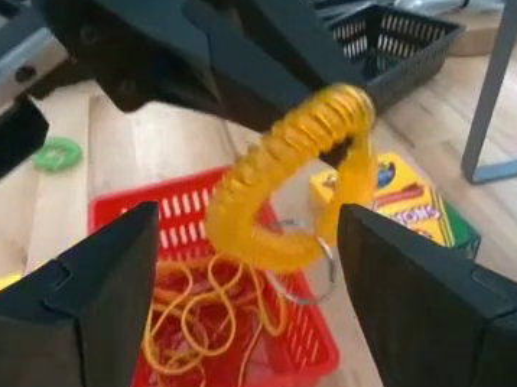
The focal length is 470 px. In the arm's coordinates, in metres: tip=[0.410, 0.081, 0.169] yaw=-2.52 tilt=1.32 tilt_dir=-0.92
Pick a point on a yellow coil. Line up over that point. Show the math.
Yellow coil: pixel (334, 117)
Going straight down, the gripper lands at: (256, 220)
Error right in the picture ~ 0.018 m
Error up in the picture ~ 0.003 m
Picture right, in the arm's axes = (cos(yaw), sin(yaw)) = (cos(-2.52), sin(-2.52)) = (-0.813, -0.582)
Picture up, in the arm's axes = (-sin(yaw), cos(yaw)) = (0.582, -0.813)
Move = error right * picture right + error up * picture up = 0.018 * (-0.813, -0.582) + 0.003 * (0.582, -0.813) = (-0.013, -0.013) m
New position = tip + move = (0.410, 0.081) + (-0.013, -0.013) = (0.397, 0.068) m
Length of the move = sqrt((-0.013)**2 + (-0.013)**2) = 0.018 m
Lined up to begin with (within 0.02 m)? 0.018 < 0.02, so yes
